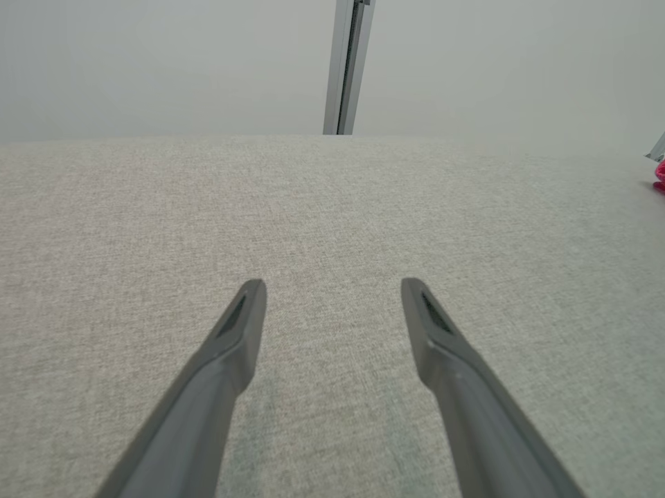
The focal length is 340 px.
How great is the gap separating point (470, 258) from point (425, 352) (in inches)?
5.47

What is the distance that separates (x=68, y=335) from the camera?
0.442ft

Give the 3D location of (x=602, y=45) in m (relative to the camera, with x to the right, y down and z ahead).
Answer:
(0.597, -0.452, 0.722)

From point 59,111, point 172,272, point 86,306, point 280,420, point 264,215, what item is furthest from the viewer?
point 59,111

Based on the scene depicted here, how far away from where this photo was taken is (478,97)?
28.49 inches

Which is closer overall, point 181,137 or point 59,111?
point 181,137

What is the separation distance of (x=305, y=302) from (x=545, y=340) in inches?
4.74

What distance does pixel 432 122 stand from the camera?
28.79 inches

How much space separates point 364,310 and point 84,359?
0.116 metres

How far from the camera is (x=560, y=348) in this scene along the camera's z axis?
16.0 cm

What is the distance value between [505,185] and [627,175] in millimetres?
201

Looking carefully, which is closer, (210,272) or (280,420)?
(280,420)

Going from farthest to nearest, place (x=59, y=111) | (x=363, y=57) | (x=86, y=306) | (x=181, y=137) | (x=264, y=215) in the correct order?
(x=363, y=57) → (x=59, y=111) → (x=181, y=137) → (x=264, y=215) → (x=86, y=306)

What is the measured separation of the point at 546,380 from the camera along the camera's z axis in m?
0.145

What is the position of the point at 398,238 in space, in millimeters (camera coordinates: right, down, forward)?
(41, -7, 210)

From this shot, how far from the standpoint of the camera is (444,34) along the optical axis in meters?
0.625

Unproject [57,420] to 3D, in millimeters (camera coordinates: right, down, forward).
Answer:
(-93, 58, 110)

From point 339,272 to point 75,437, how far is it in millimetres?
124

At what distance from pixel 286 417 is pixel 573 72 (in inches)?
37.68

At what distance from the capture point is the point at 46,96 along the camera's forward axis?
0.493 m

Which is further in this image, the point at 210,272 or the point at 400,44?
the point at 400,44

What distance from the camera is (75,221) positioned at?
192 millimetres

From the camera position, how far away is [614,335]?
17.2 cm
